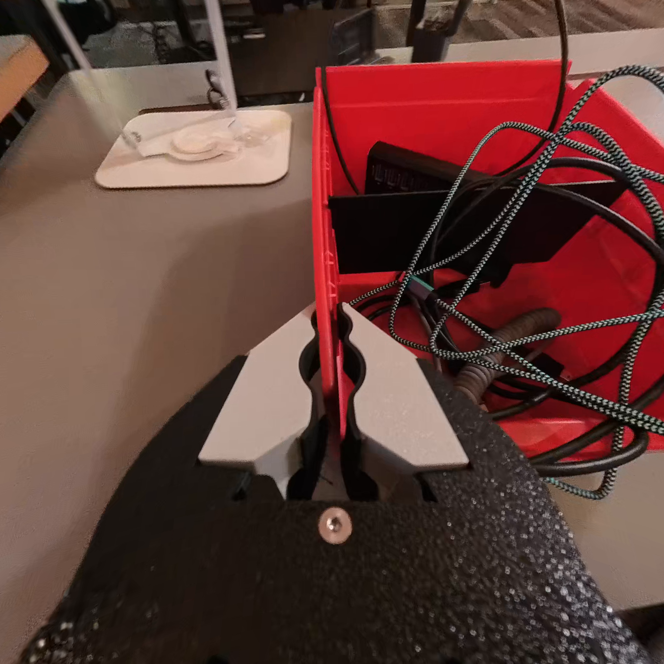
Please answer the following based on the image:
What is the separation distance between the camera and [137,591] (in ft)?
0.138

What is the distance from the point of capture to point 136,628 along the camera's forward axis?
0.039 meters

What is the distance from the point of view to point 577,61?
468 mm

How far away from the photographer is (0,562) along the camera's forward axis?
158 millimetres

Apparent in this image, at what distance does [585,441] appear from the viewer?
0.124 meters

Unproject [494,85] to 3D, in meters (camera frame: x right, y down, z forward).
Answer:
(0.132, -0.201, 0.228)

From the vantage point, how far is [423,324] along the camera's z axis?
8.50 inches

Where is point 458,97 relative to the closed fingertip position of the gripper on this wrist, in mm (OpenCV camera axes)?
(106, -183, 83)

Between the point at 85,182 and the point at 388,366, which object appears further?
the point at 85,182

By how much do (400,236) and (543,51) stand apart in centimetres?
60.9

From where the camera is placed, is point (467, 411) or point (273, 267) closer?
point (467, 411)

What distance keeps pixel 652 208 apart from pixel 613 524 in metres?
0.176

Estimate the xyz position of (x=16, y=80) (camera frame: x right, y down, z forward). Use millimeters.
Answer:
(-441, -351, 389)

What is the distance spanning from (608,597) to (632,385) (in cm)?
11.6

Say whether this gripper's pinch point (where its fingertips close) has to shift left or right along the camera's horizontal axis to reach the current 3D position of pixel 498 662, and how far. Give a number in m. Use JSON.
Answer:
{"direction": "right", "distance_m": 0.022}

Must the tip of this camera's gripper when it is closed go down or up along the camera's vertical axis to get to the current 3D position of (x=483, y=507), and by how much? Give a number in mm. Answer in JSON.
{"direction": "down", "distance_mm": 51}

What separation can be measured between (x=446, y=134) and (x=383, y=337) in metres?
0.251

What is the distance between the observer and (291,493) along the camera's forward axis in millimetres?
172

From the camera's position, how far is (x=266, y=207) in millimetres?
303

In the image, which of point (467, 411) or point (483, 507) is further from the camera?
point (467, 411)

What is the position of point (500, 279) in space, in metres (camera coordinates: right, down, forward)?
(0.139, -0.043, 0.230)

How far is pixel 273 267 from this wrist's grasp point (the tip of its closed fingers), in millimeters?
132

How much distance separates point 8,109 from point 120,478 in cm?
52.7

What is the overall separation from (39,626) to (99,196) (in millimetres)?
368

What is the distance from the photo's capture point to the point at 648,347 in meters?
0.162

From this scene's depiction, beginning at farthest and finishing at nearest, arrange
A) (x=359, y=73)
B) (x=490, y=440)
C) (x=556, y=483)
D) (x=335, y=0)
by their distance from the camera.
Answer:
(x=335, y=0) → (x=359, y=73) → (x=556, y=483) → (x=490, y=440)

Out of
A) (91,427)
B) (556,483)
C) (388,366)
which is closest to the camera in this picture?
(388,366)
